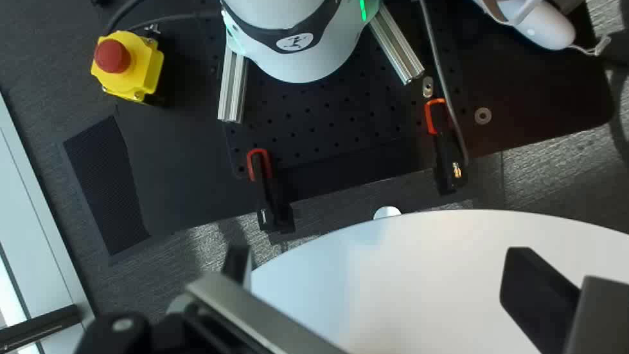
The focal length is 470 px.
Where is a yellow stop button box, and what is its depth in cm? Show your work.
Pixel: (133, 71)
Opposite edges: (121, 98), (135, 34)
Span in the image = sqrt((135 - 121)^2 + (98 - 34)^2) = 66 px
Physical span ≈ 8.4 cm
Depth = focal length * physical span / span in the image = 470 * 8.4 / 66 = 59.8 cm
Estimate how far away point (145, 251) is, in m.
1.51
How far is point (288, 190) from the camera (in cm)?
62.1
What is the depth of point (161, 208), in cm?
65.7
